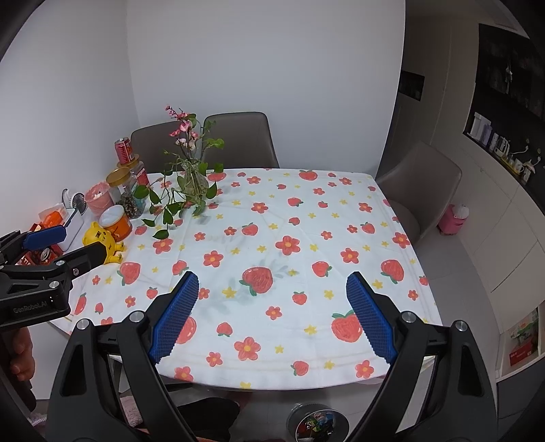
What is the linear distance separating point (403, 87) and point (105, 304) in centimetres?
370.6

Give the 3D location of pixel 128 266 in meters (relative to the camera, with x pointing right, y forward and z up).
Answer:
(-0.421, 0.499, -0.140)

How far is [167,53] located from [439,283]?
8.073 ft

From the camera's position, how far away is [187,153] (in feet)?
2.10

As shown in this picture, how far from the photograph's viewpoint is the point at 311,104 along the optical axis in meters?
1.12

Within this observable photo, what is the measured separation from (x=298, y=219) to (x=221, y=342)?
0.42 m

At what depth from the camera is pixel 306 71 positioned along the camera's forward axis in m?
0.97

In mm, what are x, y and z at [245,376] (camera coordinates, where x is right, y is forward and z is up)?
(-52, 325, -313)

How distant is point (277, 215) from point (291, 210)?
0.168 ft

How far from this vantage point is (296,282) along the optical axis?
0.49 metres

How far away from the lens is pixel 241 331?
40.0 centimetres

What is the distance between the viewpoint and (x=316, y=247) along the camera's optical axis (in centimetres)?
57.4

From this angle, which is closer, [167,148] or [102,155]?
[102,155]

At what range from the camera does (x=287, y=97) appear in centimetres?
109.1

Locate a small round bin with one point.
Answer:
[318, 423]

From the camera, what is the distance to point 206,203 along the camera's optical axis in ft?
2.33

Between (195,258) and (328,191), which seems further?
(328,191)

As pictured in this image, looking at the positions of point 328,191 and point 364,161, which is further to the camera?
point 364,161
